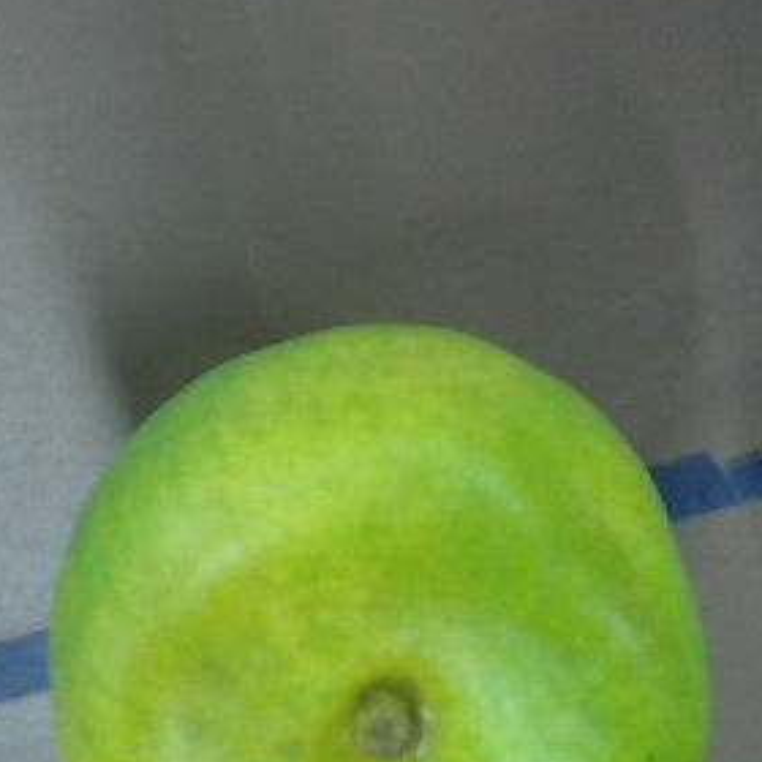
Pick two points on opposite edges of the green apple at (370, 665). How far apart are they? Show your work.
Real size ≈ 7.5 cm
Endpoints: (61, 743), (687, 587)
Size in the image = √((687 - 61)² + (743 - 587)²) = 645 px
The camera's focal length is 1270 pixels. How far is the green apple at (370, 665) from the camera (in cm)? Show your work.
Distance = focal length · real size / size in the image = 1270 · 7.5 / 645 = 14.8 cm
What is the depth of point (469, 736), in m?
0.14
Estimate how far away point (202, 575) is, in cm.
13.7
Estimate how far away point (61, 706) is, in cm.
15.0
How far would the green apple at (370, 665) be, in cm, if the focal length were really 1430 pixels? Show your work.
Distance = focal length · real size / size in the image = 1430 · 7.5 / 645 = 16.6 cm
